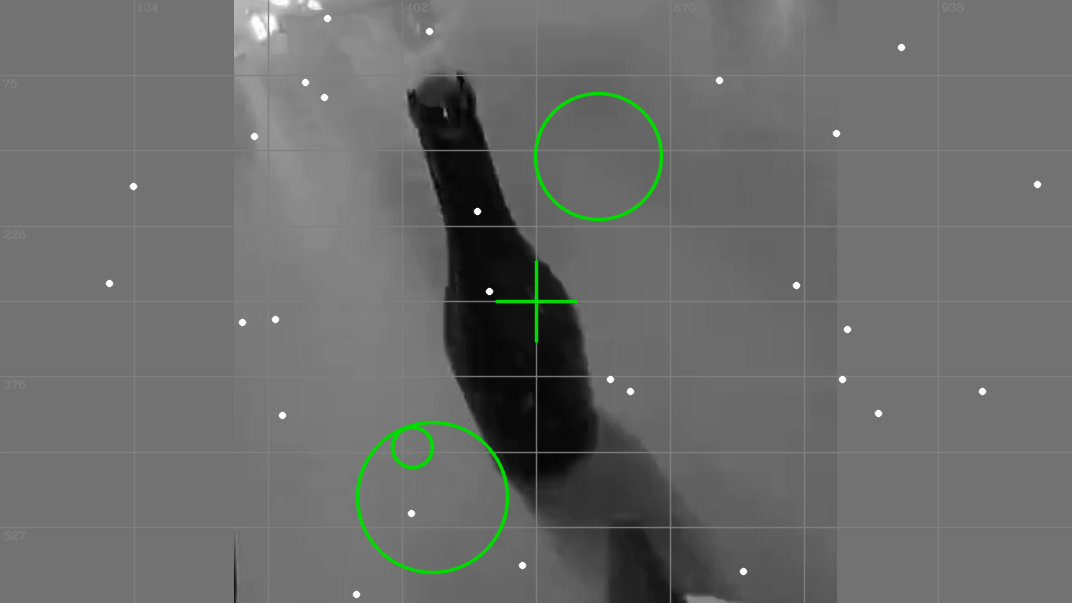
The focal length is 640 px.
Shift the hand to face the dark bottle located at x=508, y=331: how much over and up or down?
3.2 centimetres to the right and 1.9 centimetres up
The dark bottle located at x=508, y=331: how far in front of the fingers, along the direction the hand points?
about 20.7 centimetres
